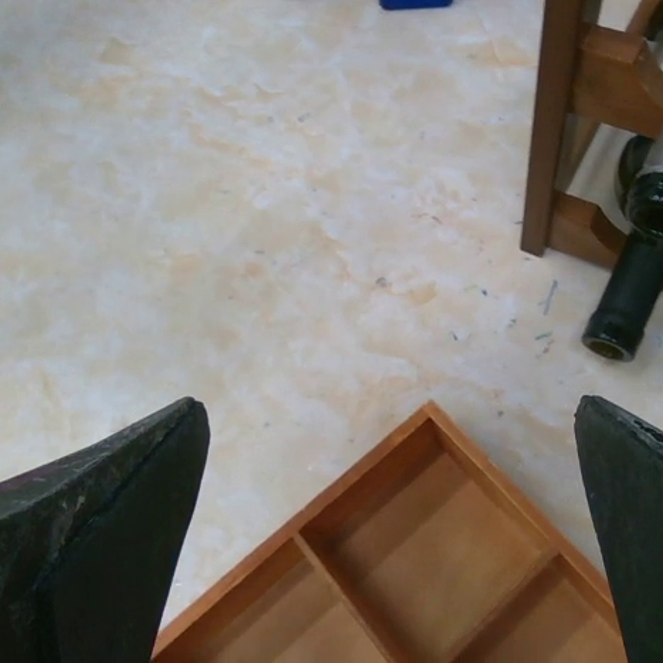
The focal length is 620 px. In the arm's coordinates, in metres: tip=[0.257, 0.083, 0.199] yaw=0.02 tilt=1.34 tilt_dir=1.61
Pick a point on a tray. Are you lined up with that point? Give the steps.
Tray: at (418, 570)
Going straight down, the gripper lands at: (428, 532)
Gap right in the picture ≈ -0.005 m
Gap up in the picture ≈ -0.018 m
Picture right, in the arm's axes = (cos(yaw), sin(yaw)) = (cos(0.02), sin(0.02)) = (1.000, 0.020)
Picture up, in the arm's axes = (-sin(yaw), cos(yaw)) = (-0.020, 1.000)
Move = gap right × picture right + gap up × picture up = -0.005 × (1.000, 0.020) + (-0.018) × (-0.020, 1.000) = (-0.005, -0.018) m
New position = tip + move = (0.257, 0.083) + (-0.005, -0.018) = (0.252, 0.065) m
Length of the move = √((-0.005)² + (-0.018)²) = 0.019 m
Lined up (within 0.02 m)? 0.019 < 0.02, so yes
